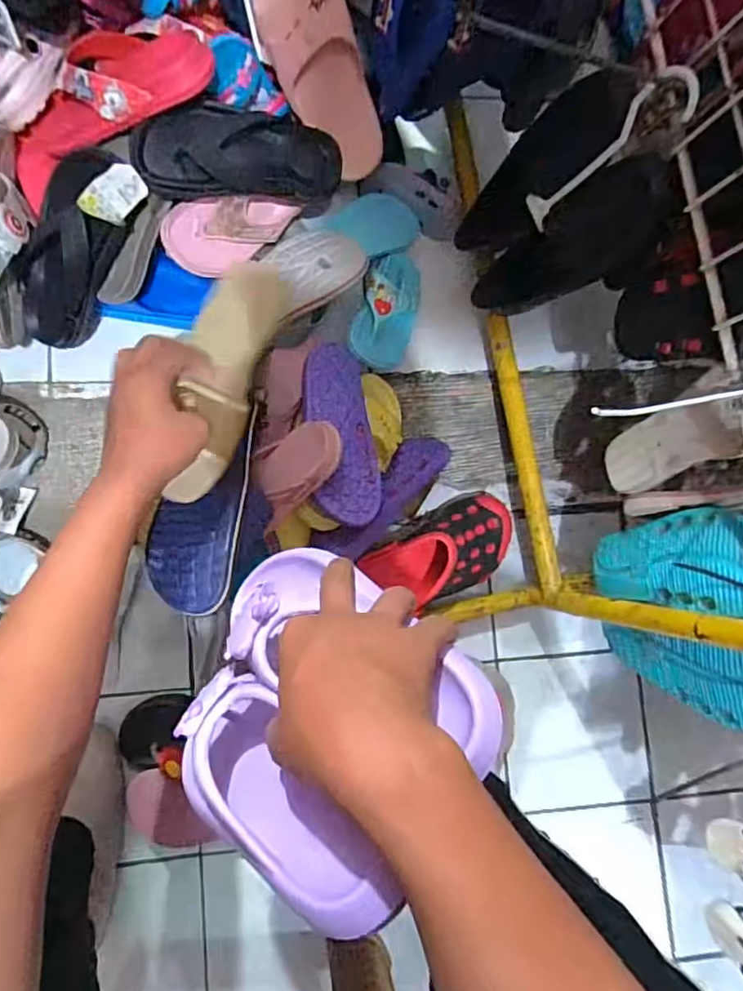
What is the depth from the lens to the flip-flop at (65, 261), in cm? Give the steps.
Edge pixels: (117, 156), (32, 339)
Actual size parallel to the image plane ≈ 21.4 cm
Size in pixels = sqrt((117 - 32)^2 + (339 - 156)^2) = 202 px
Focal length ≈ 590 px
Distance = focal length * actual size / size in pixels = 590 * 21.4 / 202 = 62.5 cm
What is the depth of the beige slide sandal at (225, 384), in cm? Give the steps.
Edge pixels: (260, 263), (169, 501)
Actual size parallel to the image plane ≈ 23.9 cm
Size in pixels = sqrt((260 - 169)^2 + (501 - 263)^2) = 255 px
Distance = focal length * actual size / size in pixels = 590 * 23.9 / 255 = 55.3 cm
